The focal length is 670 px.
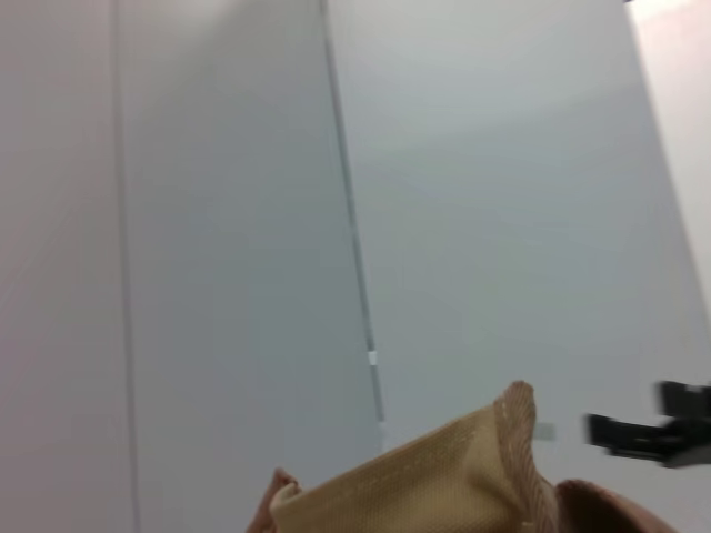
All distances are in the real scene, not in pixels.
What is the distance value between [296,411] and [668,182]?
0.513m

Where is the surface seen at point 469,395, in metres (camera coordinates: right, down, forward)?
(0.160, 0.168, 0.897)

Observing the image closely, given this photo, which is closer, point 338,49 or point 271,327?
point 271,327

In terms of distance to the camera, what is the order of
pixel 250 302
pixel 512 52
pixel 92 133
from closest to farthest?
1. pixel 92 133
2. pixel 250 302
3. pixel 512 52

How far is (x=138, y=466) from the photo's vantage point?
578 millimetres

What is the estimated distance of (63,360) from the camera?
53.7 centimetres

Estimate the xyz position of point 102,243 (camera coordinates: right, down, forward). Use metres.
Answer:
(-0.213, -0.022, 0.591)

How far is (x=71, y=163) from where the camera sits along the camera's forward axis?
582mm

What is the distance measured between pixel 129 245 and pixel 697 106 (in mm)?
2190

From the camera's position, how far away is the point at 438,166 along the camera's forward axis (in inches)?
37.20

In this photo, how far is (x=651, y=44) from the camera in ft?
8.137

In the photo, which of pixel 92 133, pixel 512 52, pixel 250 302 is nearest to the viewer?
pixel 92 133

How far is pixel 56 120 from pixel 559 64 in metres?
0.611

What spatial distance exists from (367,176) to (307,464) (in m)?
0.428

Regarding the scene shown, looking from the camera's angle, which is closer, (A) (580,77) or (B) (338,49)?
(A) (580,77)

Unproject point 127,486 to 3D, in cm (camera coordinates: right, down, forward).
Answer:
(-18.3, 18.0, 56.5)

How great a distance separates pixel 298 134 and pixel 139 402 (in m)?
0.457

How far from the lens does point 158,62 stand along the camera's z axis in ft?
2.303

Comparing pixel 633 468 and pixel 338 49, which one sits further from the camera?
pixel 338 49

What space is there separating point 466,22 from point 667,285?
1.444 feet

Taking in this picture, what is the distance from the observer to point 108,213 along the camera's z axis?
603mm

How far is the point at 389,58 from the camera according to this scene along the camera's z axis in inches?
39.11

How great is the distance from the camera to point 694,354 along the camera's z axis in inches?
30.59
